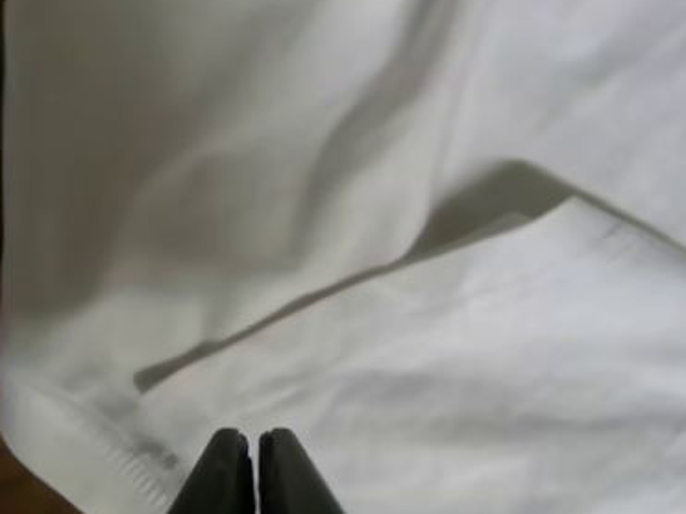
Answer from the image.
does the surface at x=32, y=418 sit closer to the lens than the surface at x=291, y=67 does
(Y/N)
Y

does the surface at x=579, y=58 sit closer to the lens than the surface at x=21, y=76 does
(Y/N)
N

